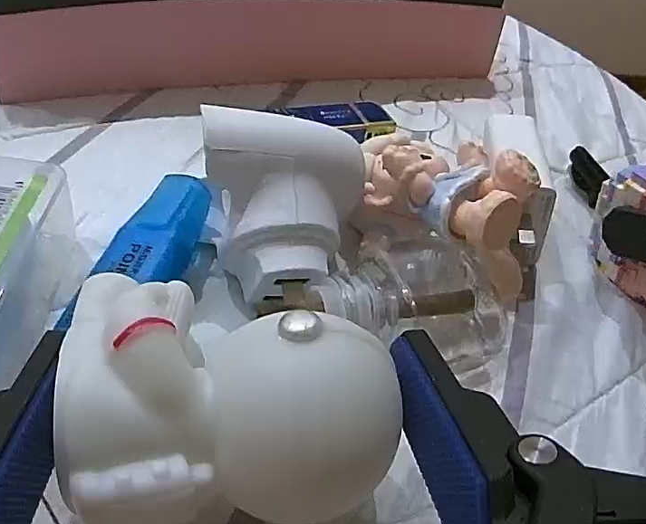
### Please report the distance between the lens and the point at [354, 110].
24.6 centimetres.

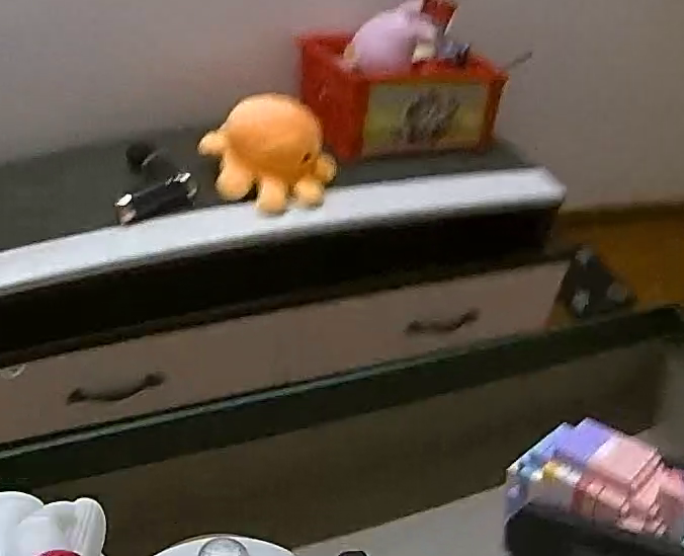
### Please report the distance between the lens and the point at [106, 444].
16.0 centimetres.

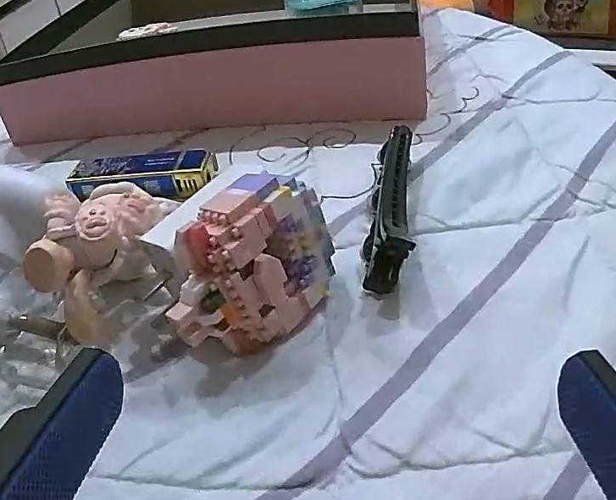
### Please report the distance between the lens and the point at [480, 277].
18.1 centimetres.

